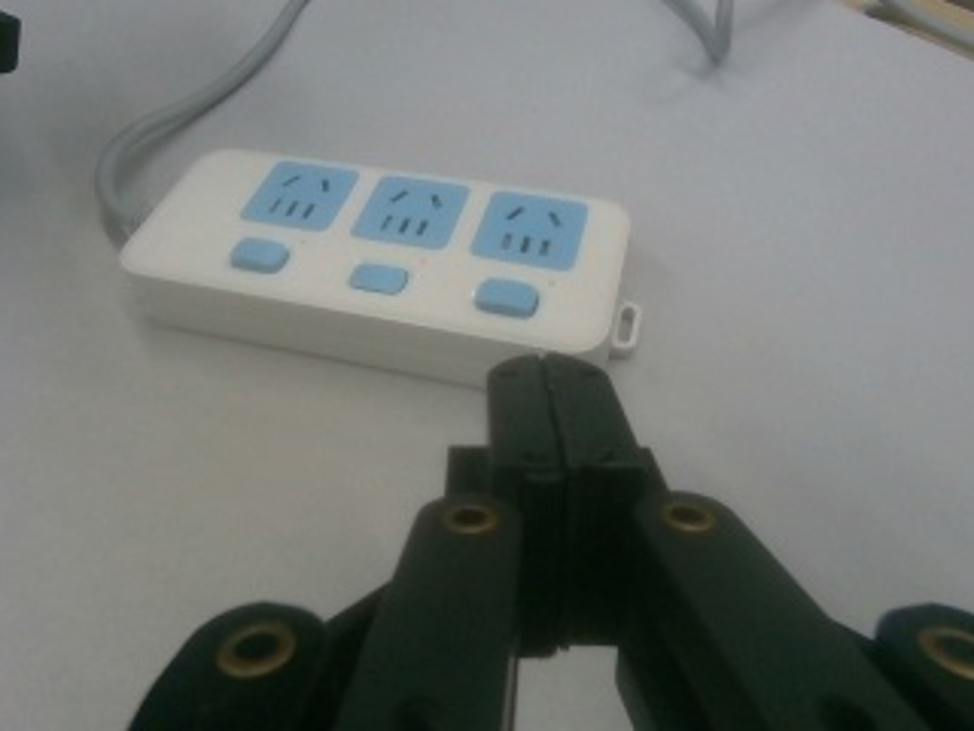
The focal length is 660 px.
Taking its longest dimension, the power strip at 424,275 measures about 17cm.
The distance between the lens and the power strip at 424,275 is 21cm.
